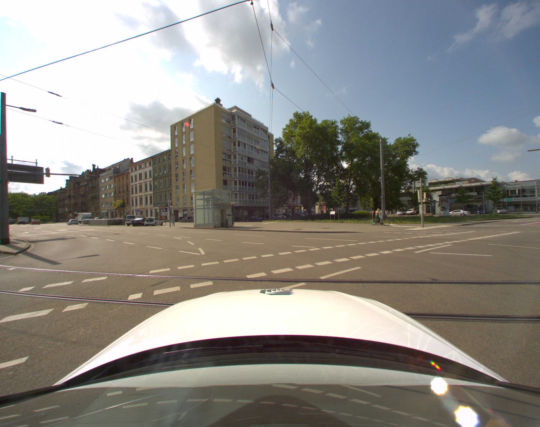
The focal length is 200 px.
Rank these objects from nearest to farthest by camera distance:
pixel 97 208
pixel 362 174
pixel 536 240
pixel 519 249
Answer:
pixel 519 249 < pixel 536 240 < pixel 362 174 < pixel 97 208

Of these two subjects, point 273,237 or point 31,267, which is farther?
point 273,237

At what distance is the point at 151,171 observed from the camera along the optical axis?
53.9 meters

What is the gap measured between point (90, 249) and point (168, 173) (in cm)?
4334

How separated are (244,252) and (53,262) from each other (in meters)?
7.09

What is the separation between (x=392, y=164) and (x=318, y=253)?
39.3 meters

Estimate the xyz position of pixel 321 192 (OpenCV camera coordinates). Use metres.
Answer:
(11.38, -4.60, 48.31)

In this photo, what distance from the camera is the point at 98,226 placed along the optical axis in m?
44.9

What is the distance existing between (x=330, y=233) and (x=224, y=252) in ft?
27.7

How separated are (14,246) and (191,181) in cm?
3335

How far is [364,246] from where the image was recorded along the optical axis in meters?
8.22

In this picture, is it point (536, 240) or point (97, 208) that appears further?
point (97, 208)

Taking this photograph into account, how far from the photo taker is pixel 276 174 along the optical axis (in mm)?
38291

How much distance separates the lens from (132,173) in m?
60.3

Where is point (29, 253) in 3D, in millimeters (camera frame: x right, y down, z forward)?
(-12064, 1980, 9964)

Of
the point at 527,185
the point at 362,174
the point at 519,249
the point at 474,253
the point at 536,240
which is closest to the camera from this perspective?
the point at 474,253

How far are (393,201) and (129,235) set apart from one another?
155ft

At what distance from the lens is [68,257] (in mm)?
8397

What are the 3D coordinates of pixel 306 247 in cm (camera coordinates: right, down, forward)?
(134, 145, 840)

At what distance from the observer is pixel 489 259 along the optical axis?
573 cm

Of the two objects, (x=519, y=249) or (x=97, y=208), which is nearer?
(x=519, y=249)

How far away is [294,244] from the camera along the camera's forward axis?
30.3ft

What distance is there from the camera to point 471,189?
6228 cm
